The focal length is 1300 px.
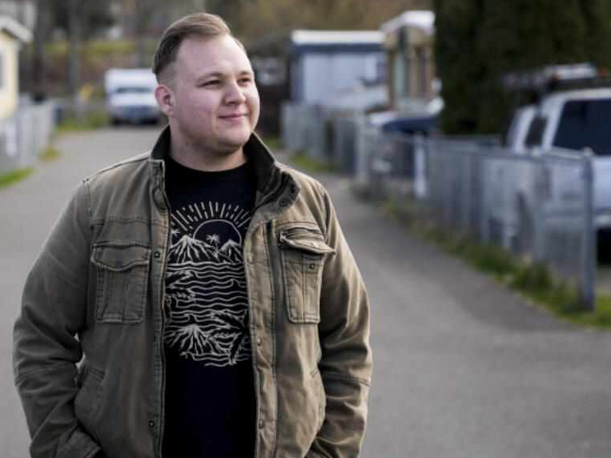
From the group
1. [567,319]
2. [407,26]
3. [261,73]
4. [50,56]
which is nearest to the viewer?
[567,319]

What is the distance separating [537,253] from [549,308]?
120 centimetres

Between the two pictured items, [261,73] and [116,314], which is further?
[261,73]

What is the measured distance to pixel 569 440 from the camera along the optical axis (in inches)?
272

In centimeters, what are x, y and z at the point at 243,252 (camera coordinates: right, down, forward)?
(-14, 6, 306)

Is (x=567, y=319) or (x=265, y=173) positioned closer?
(x=265, y=173)

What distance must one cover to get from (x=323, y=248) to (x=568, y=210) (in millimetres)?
8350

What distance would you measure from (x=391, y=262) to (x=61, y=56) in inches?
2499

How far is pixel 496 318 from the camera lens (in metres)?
10.7

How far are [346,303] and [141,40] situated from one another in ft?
239

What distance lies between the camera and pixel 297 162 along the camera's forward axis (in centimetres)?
3011

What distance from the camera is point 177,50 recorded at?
3132 millimetres

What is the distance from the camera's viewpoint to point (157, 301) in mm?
3039

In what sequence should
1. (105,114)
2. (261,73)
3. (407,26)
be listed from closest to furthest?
(407,26), (261,73), (105,114)

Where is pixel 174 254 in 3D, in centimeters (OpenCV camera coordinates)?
(-31, 6, 309)

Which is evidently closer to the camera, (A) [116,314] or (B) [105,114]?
(A) [116,314]

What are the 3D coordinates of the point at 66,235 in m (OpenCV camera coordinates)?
(-0.58, 0.01, 3.15)

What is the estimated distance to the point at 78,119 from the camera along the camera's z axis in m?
50.4

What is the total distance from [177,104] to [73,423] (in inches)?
31.6

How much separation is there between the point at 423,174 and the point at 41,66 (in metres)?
43.8

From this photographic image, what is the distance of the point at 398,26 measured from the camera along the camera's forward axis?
107 feet

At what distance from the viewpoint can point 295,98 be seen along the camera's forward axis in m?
41.8

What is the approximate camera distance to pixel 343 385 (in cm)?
331
